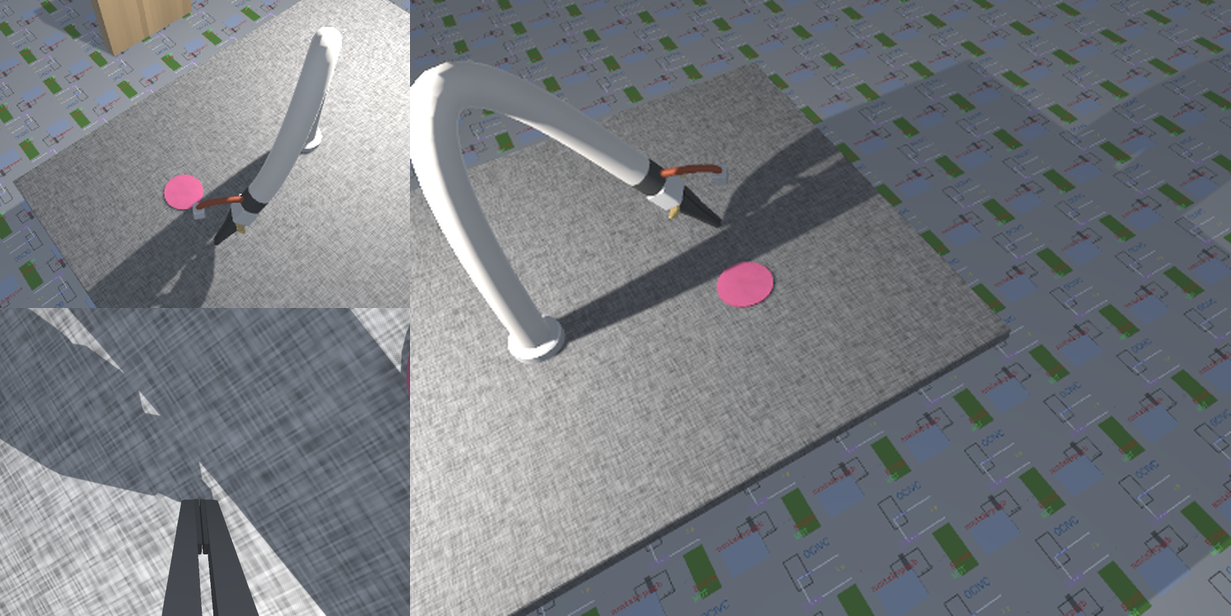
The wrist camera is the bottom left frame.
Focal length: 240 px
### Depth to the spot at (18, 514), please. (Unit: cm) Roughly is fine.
That's 15 cm.

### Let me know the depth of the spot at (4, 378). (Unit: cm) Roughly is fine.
Its depth is about 15 cm.

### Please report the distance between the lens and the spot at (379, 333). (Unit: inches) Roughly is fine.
About 5 in.

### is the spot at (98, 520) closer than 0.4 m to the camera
Yes.

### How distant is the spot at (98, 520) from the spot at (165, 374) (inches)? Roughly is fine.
My estimate is 4 in.

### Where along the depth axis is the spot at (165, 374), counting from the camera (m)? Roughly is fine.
Around 0.13 m.

